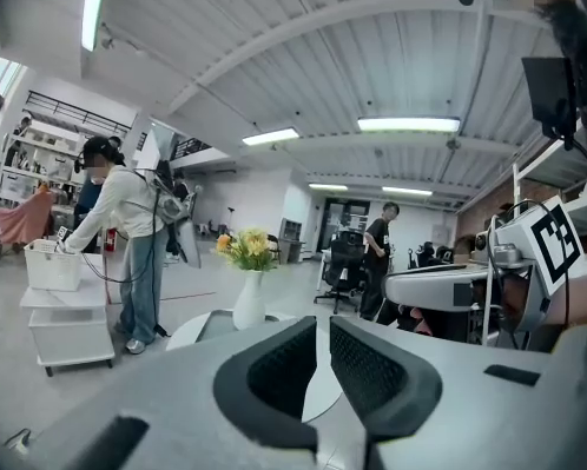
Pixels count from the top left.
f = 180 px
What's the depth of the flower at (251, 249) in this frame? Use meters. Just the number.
0.50
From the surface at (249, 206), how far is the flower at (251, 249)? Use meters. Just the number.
5.11
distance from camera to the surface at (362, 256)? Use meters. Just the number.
2.32
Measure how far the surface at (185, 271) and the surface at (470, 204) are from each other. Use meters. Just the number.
6.39
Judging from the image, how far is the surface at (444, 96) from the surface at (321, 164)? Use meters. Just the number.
3.30
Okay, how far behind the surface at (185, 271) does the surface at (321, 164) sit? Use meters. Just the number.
1.64
